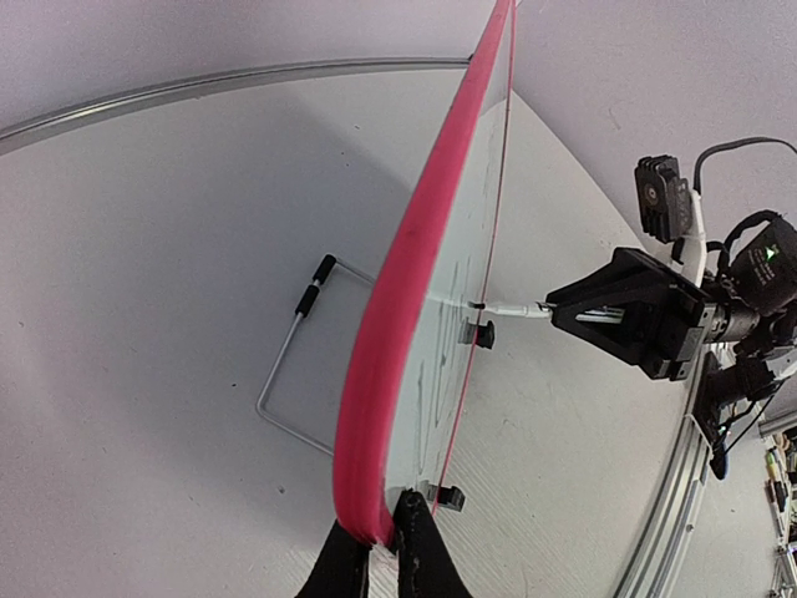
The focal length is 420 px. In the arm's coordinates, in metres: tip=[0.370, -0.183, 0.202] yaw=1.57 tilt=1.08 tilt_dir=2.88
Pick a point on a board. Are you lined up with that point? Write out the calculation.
Board: at (457, 181)
Going straight down, the gripper lands at: (256, 519)
Offset right in the picture ≈ -0.015 m, after correcting for the viewing angle (in raw pixels, the point is right of the landing spot)
Offset up in the picture ≈ 0.045 m
Picture right, in the arm's axes = (cos(yaw), sin(yaw)) = (cos(1.57), sin(1.57)) = (0.001, 1.000)
Picture up, in the arm's axes = (-sin(yaw), cos(yaw)) = (-1.000, 0.001)
Move = offset right × picture right + offset up × picture up = -0.015 × (0.001, 1.000) + 0.045 × (-1.000, 0.001) = (-0.045, -0.015) m
Target = tip + move = (0.370, -0.183) + (-0.045, -0.015) = (0.325, -0.198) m
Distance to move = √((-0.045)² + (-0.015)²) = 0.047 m
Lined up (within 0.02 m)? 0.047 ≥ 0.02, so no
